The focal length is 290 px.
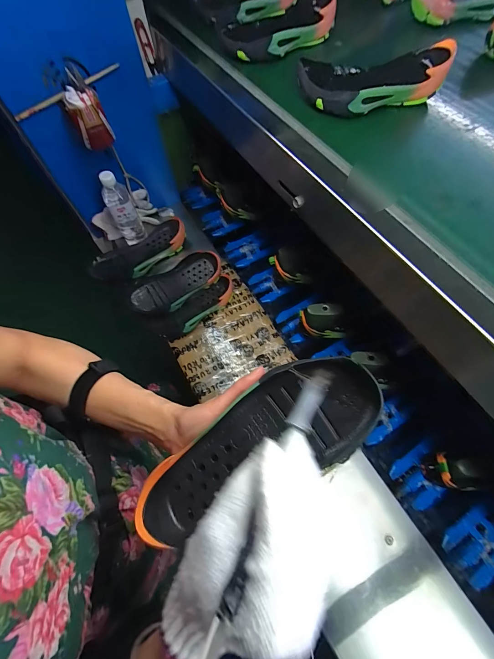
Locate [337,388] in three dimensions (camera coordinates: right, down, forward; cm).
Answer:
(7.9, 5.2, 25.1)

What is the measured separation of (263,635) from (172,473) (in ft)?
0.523

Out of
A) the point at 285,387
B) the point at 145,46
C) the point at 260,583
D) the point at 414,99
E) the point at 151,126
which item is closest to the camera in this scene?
the point at 260,583

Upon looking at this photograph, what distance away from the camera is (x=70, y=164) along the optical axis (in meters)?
0.709

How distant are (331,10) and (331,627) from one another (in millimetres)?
1622

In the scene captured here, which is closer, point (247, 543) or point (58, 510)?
point (247, 543)

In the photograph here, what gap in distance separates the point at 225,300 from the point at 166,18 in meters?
0.585

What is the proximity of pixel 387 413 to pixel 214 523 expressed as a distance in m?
0.578

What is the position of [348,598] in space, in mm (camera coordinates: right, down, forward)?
(351, 928, 987)

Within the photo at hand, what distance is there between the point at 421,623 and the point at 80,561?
1.106 meters

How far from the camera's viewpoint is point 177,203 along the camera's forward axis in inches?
37.01

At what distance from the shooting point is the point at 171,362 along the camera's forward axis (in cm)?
67.6

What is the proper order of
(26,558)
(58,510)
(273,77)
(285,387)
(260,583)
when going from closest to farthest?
(260,583) < (26,558) < (58,510) < (285,387) < (273,77)

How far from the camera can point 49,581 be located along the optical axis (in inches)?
7.16

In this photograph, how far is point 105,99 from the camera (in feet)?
2.085

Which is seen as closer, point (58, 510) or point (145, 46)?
point (58, 510)

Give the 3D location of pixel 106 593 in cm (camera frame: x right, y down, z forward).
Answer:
(-14.5, 27.3, 29.6)

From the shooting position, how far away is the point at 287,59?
1.702 ft

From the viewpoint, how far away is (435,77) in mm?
417

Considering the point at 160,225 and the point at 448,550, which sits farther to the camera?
the point at 160,225

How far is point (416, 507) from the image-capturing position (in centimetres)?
56.9

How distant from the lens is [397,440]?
0.775 meters

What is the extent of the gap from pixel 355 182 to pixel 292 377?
29.0cm
